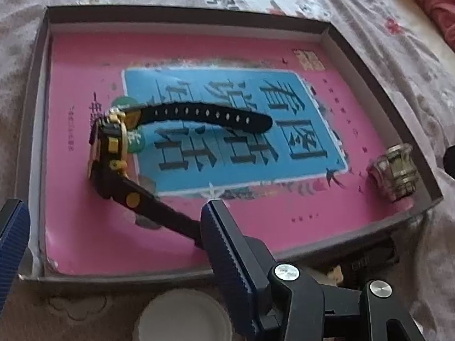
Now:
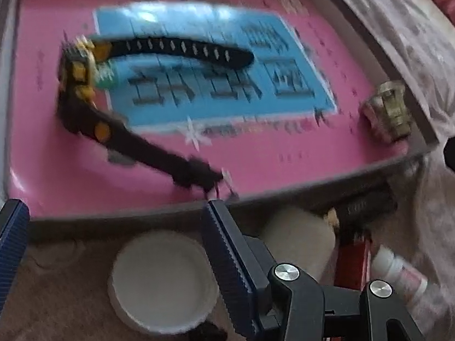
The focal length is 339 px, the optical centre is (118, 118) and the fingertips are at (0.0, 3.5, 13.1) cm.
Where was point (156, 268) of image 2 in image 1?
[177, 322]
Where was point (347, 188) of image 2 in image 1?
[353, 245]
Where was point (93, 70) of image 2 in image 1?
[125, 141]
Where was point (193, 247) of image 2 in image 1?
[210, 302]
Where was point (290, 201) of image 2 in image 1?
[299, 262]
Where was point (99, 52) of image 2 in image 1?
[129, 119]
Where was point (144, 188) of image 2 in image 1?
[168, 249]
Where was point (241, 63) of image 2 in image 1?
[260, 127]
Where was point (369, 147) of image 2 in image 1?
[376, 205]
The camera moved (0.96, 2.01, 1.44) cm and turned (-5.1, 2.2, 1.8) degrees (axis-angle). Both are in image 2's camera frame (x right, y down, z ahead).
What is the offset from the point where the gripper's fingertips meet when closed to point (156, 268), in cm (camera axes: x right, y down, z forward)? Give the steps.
Same point in image 1: (177, 322)
Lens distortion: too large to triangulate
Estimated depth: about 14.0 cm
Right of the camera: about 1.7 cm
Down from the camera: about 6.7 cm
Offset = (right, down, depth) - fingertips = (1.7, 6.7, 14.0) - (0.0, 3.5, 13.1) = (1.7, 3.2, 0.9) cm
Between the fingers? no
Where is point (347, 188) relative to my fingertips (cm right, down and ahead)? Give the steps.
Same point in image 1: (353, 245)
Lens distortion: too large to triangulate
Estimated depth: about 16.1 cm
Right of the camera: about 13.3 cm
Down from the camera: about 4.1 cm
Offset = (right, down, depth) - fingertips = (13.3, 4.1, 16.1) - (0.0, 3.5, 13.1) = (13.3, 0.6, 3.0) cm
Between the fingers? no
